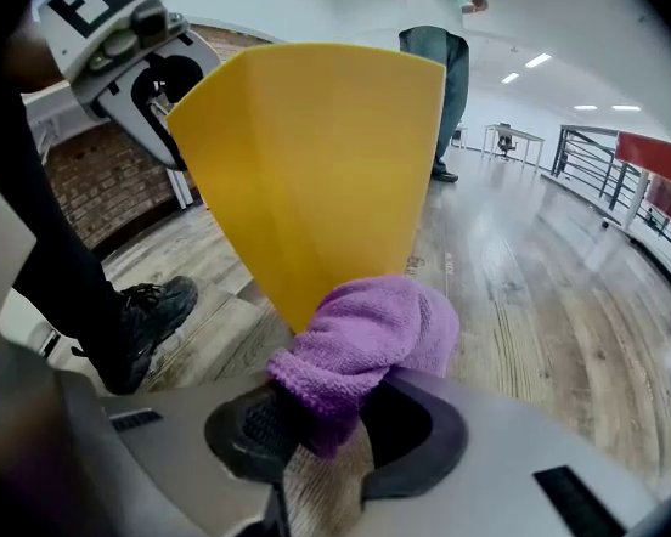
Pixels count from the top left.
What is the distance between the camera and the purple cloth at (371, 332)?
about 7.9 cm
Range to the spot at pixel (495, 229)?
about 50.9 cm
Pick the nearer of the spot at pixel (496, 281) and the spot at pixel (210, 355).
the spot at pixel (210, 355)
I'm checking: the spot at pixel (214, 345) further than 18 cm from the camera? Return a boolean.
true
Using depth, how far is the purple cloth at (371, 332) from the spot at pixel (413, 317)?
about 2.2 cm
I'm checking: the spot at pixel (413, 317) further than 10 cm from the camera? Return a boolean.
false
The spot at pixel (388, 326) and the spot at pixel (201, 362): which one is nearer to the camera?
the spot at pixel (388, 326)
